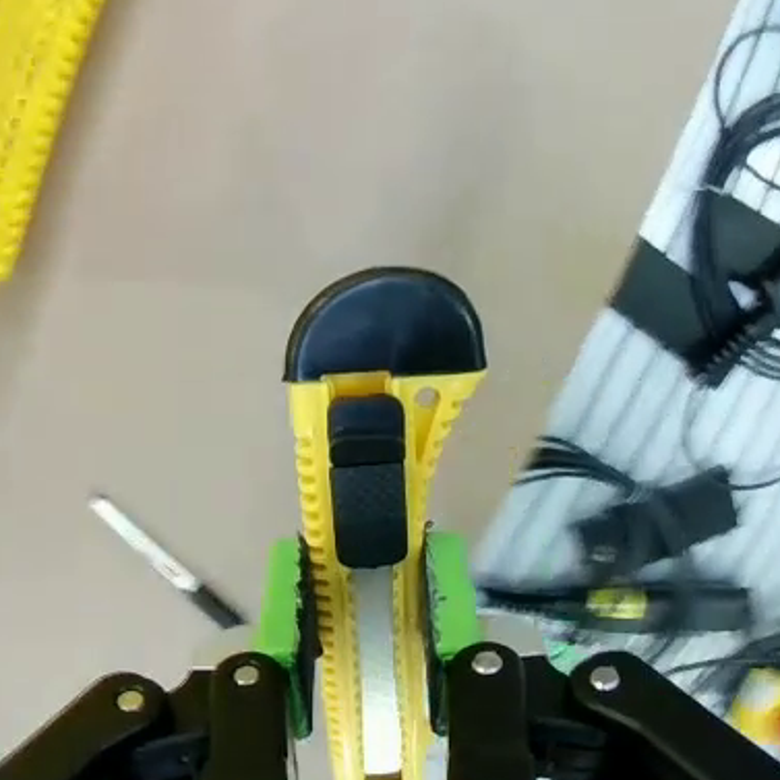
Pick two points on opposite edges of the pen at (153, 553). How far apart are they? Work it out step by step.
Physical span ≈ 13.5 cm
Edge pixels: (90, 498), (235, 625)
Apparent span = √((235 - 90)² + (625 - 498)²) = 193 px
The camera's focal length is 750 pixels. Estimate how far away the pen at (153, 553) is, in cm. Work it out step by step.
Distance = focal length × physical span / apparent span = 750 × 13.5 / 193 = 52.5 cm
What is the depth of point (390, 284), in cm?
12.5
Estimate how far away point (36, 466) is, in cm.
49.5
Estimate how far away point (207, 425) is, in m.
0.47
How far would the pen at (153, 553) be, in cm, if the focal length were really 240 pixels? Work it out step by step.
Distance = focal length × physical span / apparent span = 240 × 13.5 / 193 = 16.8 cm
